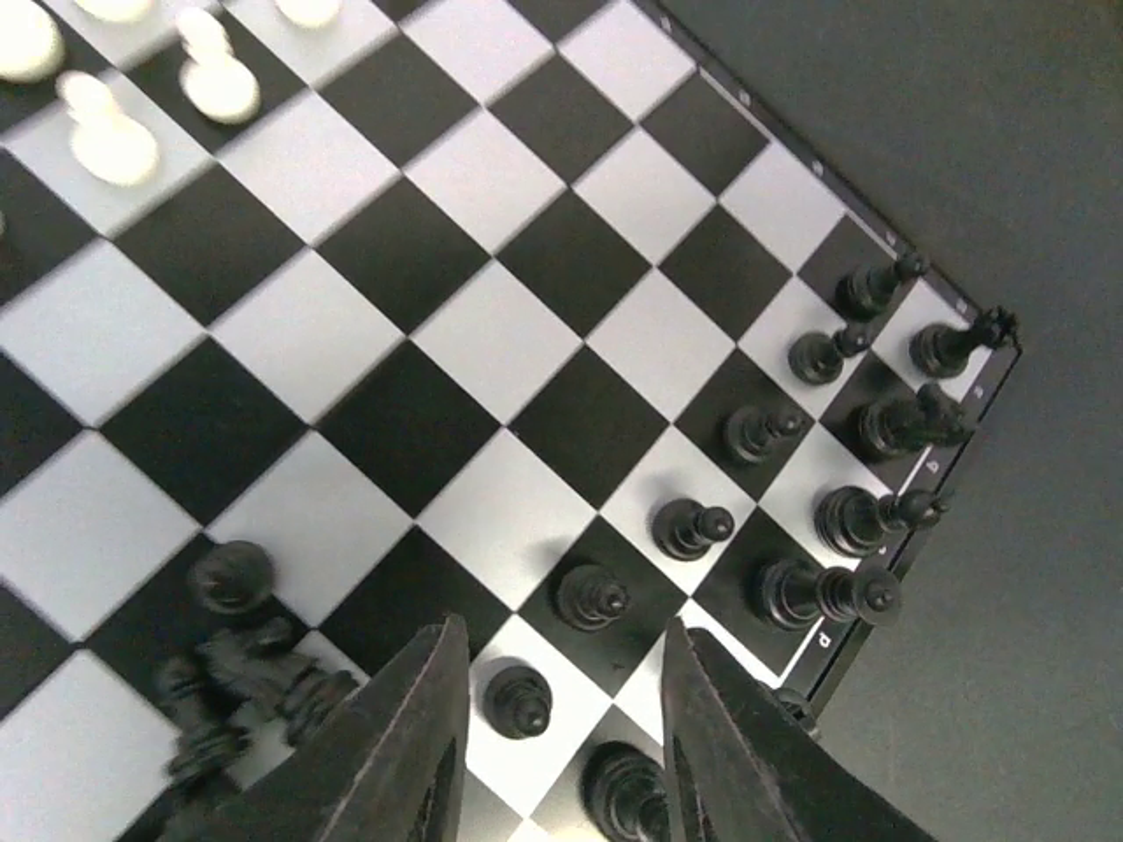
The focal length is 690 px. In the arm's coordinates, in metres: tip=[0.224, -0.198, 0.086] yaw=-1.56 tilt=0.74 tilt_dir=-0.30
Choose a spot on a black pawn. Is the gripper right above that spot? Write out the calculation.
Black pawn: pixel (518, 700)
Going straight down, the gripper lands at: (491, 640)
Error right in the picture ≈ 0.005 m
Error up in the picture ≈ -0.012 m
Picture right, in the arm's axes = (cos(yaw), sin(yaw)) = (cos(-1.56), sin(-1.56)) = (0.011, -1.000)
Picture up, in the arm's axes = (-sin(yaw), cos(yaw)) = (1.000, 0.011)
Move = error right × picture right + error up × picture up = 0.005 × (0.011, -1.000) + (-0.012) × (1.000, 0.011) = (-0.012, -0.005) m
Target = tip + move = (0.224, -0.198) + (-0.012, -0.005) = (0.212, -0.203) m
Distance to move = √((-0.012)² + (-0.005)²) = 0.013 m
Lined up (within 0.02 m)? 0.013 < 0.02, so yes
